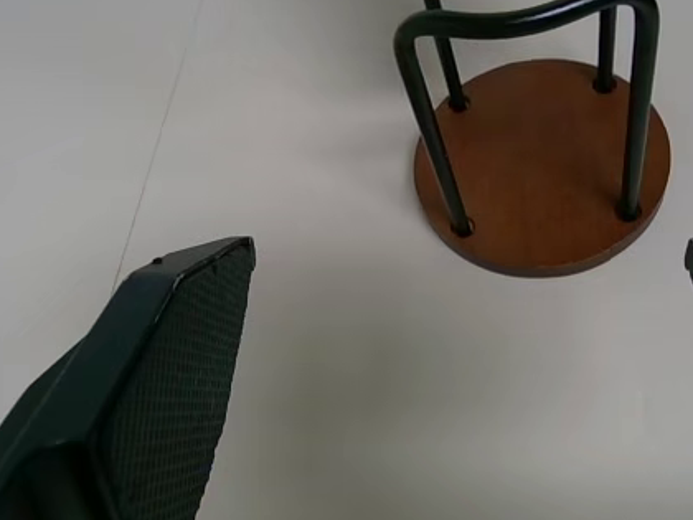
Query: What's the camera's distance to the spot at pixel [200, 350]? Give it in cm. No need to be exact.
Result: 8
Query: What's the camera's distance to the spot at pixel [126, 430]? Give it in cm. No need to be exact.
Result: 7
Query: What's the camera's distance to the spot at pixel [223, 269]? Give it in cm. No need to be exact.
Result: 9
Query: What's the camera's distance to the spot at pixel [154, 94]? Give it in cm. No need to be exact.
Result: 37
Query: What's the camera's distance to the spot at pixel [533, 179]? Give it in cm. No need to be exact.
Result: 27
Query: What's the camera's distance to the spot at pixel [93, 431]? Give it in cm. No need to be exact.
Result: 6
